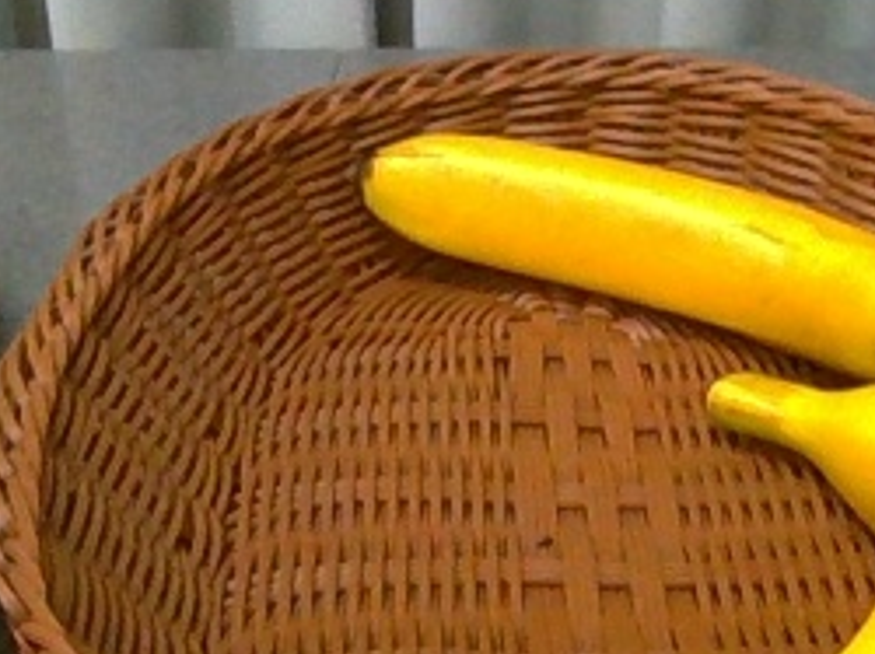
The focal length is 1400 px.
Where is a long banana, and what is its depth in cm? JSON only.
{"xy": [736, 257], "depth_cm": 37.9}
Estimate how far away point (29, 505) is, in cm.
25.9
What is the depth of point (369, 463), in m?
0.356
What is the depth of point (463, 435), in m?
0.366
